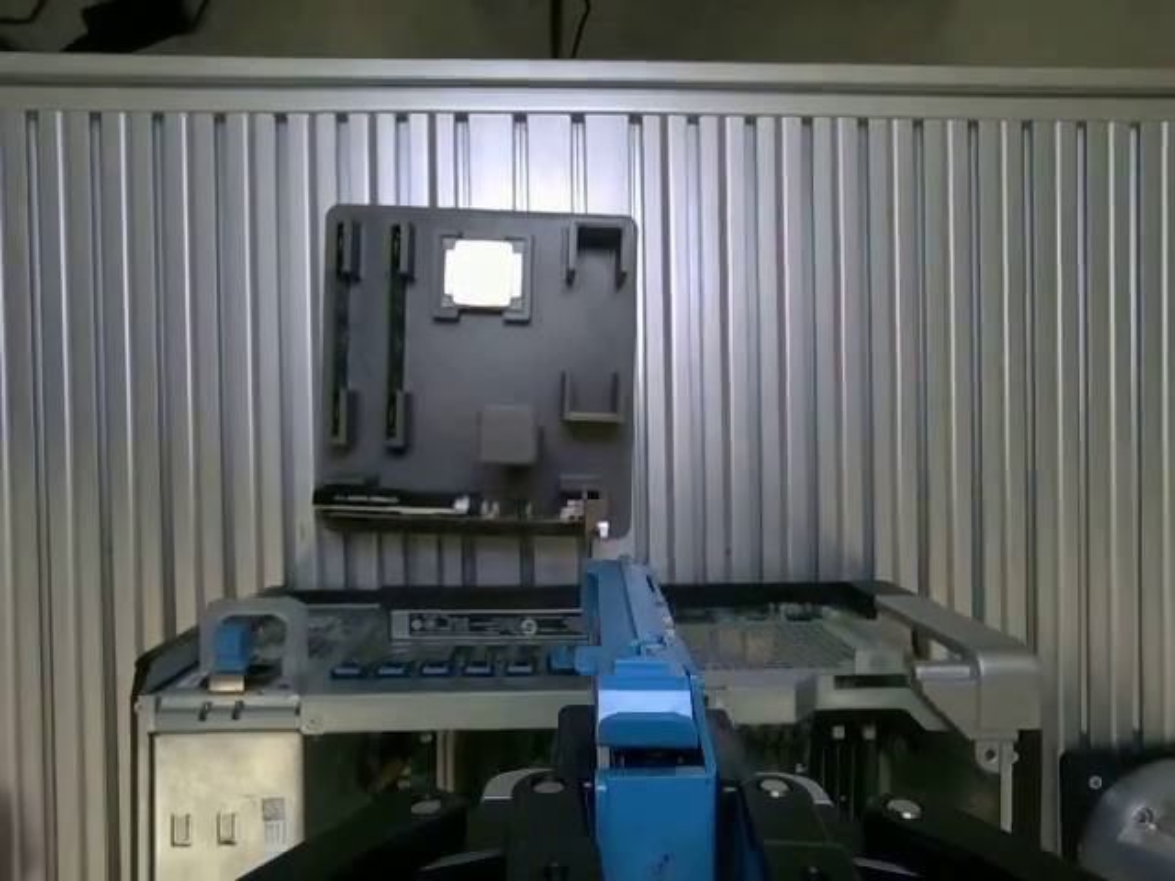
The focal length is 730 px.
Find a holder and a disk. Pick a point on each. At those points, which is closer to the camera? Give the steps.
Holder: at (535, 351), depth ≈ 47.9 cm
Disk: at (634, 681), depth ≈ 12.6 cm
Depths: 12.6 < 47.9
Closer: disk
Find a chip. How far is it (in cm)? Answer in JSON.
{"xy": [481, 276], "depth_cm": 46.4}
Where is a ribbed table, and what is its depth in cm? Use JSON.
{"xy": [882, 368], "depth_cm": 50.0}
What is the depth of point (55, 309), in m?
0.471
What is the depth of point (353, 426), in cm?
46.5
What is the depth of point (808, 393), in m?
0.500
